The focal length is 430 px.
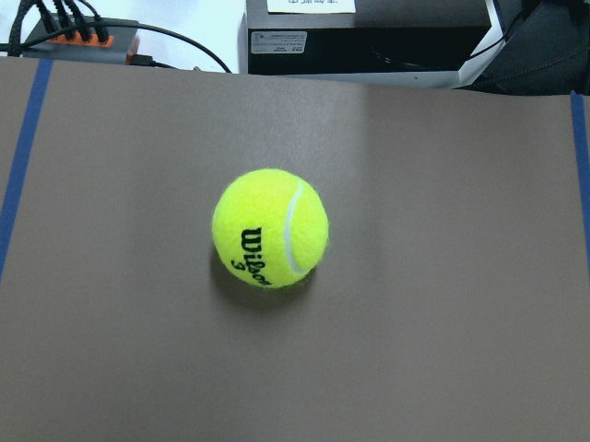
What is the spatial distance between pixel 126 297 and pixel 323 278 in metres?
0.124

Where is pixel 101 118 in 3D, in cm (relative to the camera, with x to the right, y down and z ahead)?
(-13.5, -7.1, 29.6)

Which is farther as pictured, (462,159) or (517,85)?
(517,85)

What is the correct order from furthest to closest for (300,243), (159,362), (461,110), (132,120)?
(461,110) → (132,120) → (159,362) → (300,243)

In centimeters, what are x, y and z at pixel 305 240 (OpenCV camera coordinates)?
(0.6, 1.1, 22.7)

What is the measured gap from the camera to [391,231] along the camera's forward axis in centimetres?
29.5

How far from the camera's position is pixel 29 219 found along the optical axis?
0.271 metres

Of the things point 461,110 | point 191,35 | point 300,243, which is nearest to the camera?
point 300,243

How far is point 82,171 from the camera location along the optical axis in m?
0.284

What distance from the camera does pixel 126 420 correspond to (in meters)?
0.245

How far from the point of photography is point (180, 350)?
0.259m

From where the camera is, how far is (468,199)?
308mm

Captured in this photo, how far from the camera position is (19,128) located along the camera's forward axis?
11.32 inches

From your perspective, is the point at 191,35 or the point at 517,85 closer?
the point at 517,85

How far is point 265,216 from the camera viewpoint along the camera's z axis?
0.736 ft

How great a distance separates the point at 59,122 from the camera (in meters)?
0.292

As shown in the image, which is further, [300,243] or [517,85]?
[517,85]

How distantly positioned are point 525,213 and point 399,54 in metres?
0.192

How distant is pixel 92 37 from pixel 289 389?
348 millimetres

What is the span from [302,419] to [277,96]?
22.1 cm

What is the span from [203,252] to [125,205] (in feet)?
0.198

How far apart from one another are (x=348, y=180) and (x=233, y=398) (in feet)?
0.530

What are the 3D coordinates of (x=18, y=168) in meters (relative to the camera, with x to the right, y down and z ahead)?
(-0.182, -0.034, 0.280)
